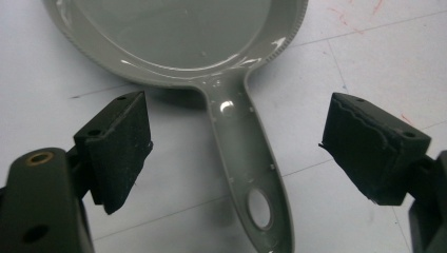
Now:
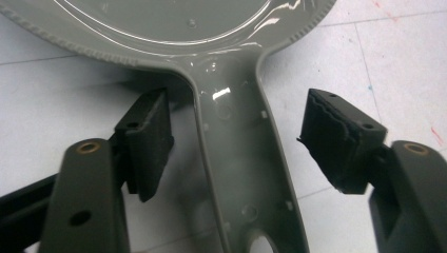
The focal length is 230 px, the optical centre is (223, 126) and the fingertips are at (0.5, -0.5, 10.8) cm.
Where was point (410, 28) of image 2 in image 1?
[375, 38]
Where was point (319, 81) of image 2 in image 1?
[301, 86]
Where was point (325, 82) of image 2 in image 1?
[306, 86]
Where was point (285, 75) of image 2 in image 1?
[274, 83]
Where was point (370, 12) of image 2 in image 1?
[339, 29]
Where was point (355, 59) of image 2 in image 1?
[330, 66]
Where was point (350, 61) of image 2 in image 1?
[326, 68]
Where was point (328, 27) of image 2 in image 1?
[305, 45]
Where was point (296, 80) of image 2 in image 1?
[283, 86]
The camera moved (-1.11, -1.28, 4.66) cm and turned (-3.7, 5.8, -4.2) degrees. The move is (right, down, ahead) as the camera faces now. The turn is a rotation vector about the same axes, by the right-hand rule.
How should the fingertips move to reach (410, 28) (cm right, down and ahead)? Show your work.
In image 1: (375, 38)
Lens distortion: small
With the camera's turn undone = (375, 38) rotated by (3.7, -5.8, 4.2) degrees = (353, 37)
Disparity in x = 353 - 410 = -57 px
Pixels from centre = 353 - 223 = 130 px
Depth = (focal length · move right - pixels from centre · move ahead) / disparity = (230 · (-1.11) - 130 · 4.66) / (-57) = (-255.3 - 605.8) / (-57) = -861.1 / (-57) = 15.1 cm
Right of the camera = (x - centre x) · depth / focal length = (410 - 223) · 15.1 / 230 = 12.3 cm
Down from the camera = (y - centre y) · depth / focal length = (28 - 126) · 15.1 / 230 = -6.4 cm
From the fingertips = (right, down, depth) - fingertips = (12.3, -6.4, 15.1) - (0.5, -0.5, 10.8) = (11.8, -5.9, 4.3) cm
Between the fingers? no
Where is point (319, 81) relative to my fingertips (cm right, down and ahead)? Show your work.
In image 1: (301, 86)
Lens distortion: small
With the camera's turn undone = (301, 86) rotated by (3.7, -5.8, 4.2) degrees = (280, 77)
Disparity in x = 280 - 319 = -39 px
Pixels from centre = 280 - 223 = 57 px
Depth = (focal length · move right - pixels from centre · move ahead) / disparity = (230 · (-1.11) - 57 · 4.66) / (-39) = (-255.3 - 265.62) / (-39) = -520.92 / (-39) = 13.4 cm
Right of the camera = (x - centre x) · depth / focal length = (319 - 223) · 13.4 / 230 = 5.6 cm
Down from the camera = (y - centre y) · depth / focal length = (81 - 126) · 13.4 / 230 = -2.6 cm
From the fingertips = (right, down, depth) - fingertips = (5.6, -2.6, 13.4) - (0.5, -0.5, 10.8) = (5.1, -2.1, 2.6) cm
Between the fingers? no
